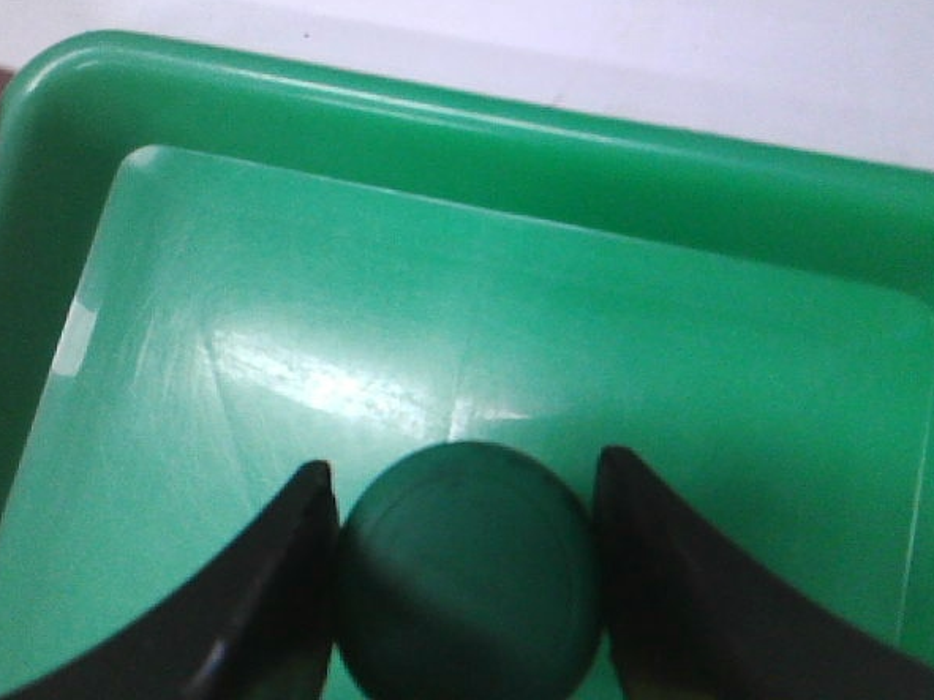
- I'm the arm. In my wrist camera, how far is the green tray at (346, 269) above or below where I'm pointing? Report lengths in inches. Use a full sentence.
- Viewed through the wrist-mounted camera, the green tray at (346, 269) is displaced vertically from the gripper's boresight by 0.5 in up.
- If I wanted my jaws lined up with the green tray at (346, 269), how far would I slide sideways? Report lengths in inches. Use a full sentence.
- The sideways correction needed to align the end effector with the green tray at (346, 269) is 1.2 in to the left.
- With 1.5 in more along my pointing direction, would I still be short of the green tray at (346, 269)? Reply YES or NO.
- YES
